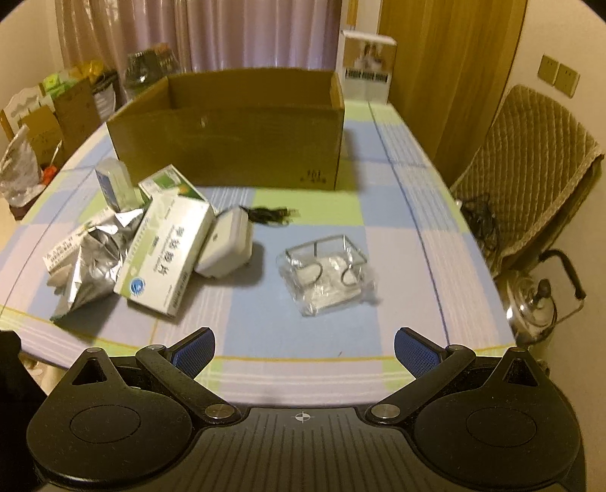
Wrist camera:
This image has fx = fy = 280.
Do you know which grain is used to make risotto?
Rice
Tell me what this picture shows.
It shows a robot gripper facing a cloth-covered table with a cardboard box and several small packaged items on it.
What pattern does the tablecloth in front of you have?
Pastel checks
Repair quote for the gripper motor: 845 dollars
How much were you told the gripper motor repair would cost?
845 dollars
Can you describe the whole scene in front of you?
A table with a pastel cloth holds an open cardboard box at the back, with a group of small packages and a silver pouch on the left and a clear plastic item nearer the middle. A chair and a metal kettle are off to the right, and curtains hang in the background. Your two black gripper fingers are in the foreground.
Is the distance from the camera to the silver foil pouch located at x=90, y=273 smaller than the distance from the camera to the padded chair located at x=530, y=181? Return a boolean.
True
